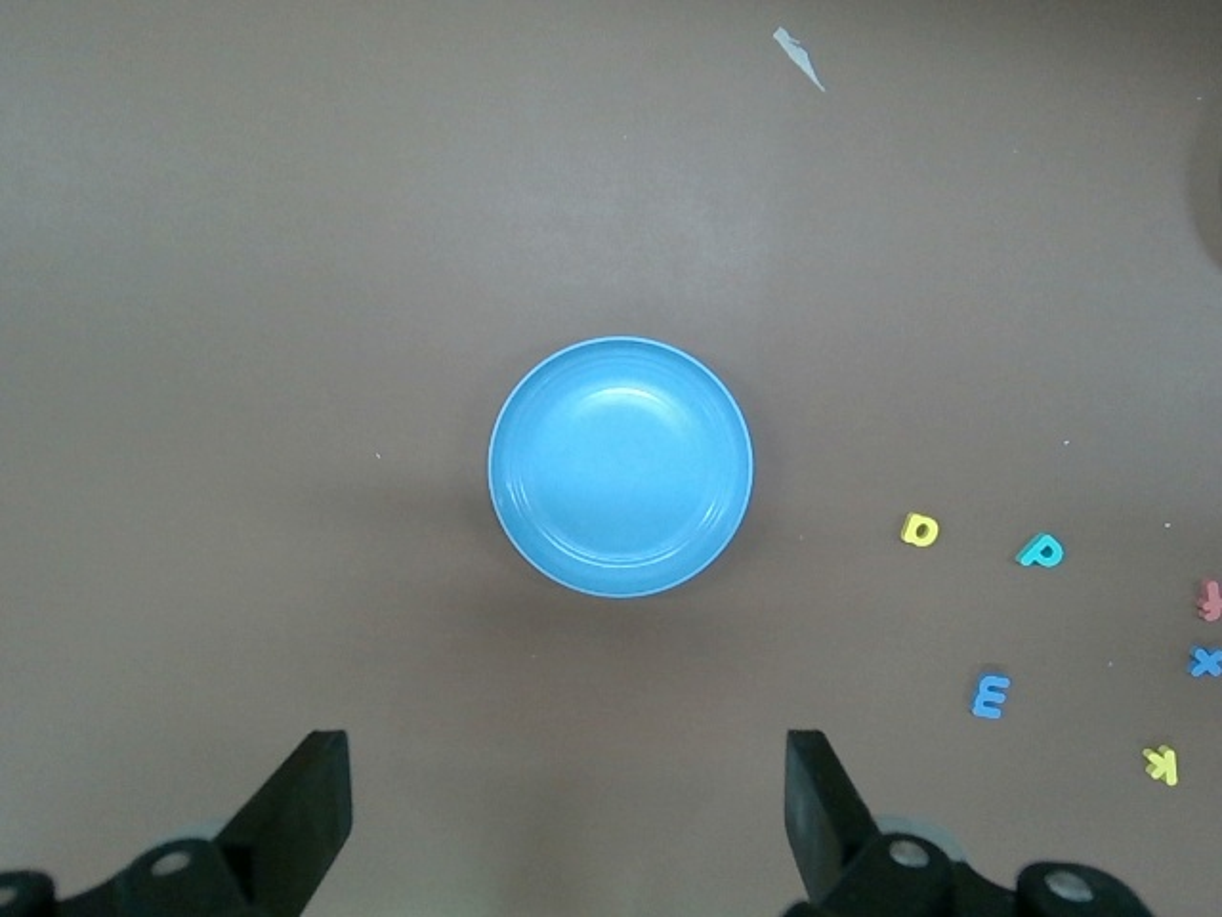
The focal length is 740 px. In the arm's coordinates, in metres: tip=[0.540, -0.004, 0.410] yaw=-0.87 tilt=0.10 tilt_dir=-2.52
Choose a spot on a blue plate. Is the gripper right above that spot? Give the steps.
Blue plate: pixel (621, 440)
Where the gripper would land: (607, 446)
Gap right in the picture ≈ 0.011 m
Gap up in the picture ≈ 0.005 m
Picture right, in the arm's axes = (cos(yaw), sin(yaw)) = (cos(-0.87), sin(-0.87)) = (0.645, -0.764)
Picture up, in the arm's axes = (-sin(yaw), cos(yaw)) = (0.764, 0.645)
Move = gap right * picture right + gap up * picture up = 0.011 * (0.645, -0.764) + 0.005 * (0.764, 0.645) = (0.011, -0.005) m
Target = tip + move = (0.540, -0.004) + (0.011, -0.005) = (0.551, -0.009) m
Length of the move = sqrt(0.011^2 + (-0.005)^2) = 0.012 m
Lined up (within 0.02 m)? 0.012 < 0.02, so yes
